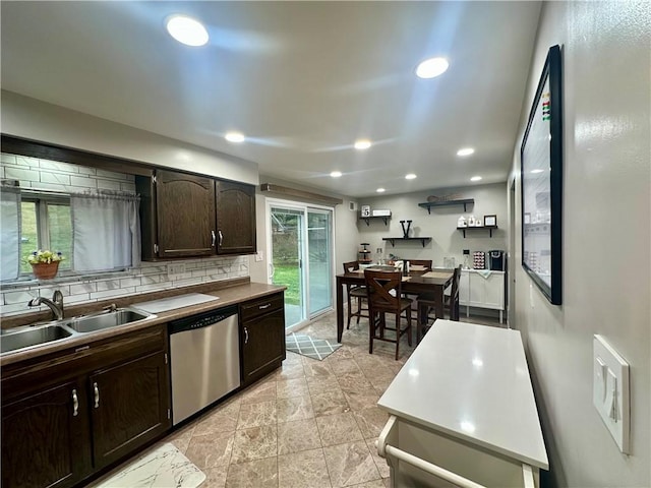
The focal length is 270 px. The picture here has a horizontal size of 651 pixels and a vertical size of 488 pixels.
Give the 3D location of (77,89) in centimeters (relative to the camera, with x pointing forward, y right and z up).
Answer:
(157, -146, 91)

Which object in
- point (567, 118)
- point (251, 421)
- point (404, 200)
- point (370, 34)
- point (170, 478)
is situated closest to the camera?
point (567, 118)

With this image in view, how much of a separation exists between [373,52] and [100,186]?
2278 millimetres

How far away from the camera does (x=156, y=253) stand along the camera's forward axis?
222cm

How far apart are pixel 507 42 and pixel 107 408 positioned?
2943 millimetres

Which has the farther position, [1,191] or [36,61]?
[1,191]

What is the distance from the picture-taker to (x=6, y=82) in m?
1.48

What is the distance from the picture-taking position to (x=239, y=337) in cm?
244

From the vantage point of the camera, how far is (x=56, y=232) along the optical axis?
194cm

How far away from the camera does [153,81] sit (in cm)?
151

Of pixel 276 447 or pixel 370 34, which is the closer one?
pixel 370 34

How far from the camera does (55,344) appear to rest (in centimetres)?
144

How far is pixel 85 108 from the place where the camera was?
1.78 meters

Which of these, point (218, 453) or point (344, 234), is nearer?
point (218, 453)

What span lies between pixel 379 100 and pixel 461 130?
93 centimetres

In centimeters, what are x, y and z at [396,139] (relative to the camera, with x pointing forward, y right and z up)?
(241, 64, 94)

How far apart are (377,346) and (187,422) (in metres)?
2.25

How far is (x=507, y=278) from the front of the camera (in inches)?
166

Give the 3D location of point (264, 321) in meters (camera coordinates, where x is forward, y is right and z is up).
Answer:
(2.69, -0.61, -0.78)

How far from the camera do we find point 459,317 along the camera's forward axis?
4434 millimetres

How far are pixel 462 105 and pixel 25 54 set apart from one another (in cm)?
241

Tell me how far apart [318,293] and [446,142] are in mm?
3312

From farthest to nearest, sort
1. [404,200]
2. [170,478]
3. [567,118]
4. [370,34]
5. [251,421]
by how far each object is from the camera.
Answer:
1. [404,200]
2. [251,421]
3. [170,478]
4. [370,34]
5. [567,118]
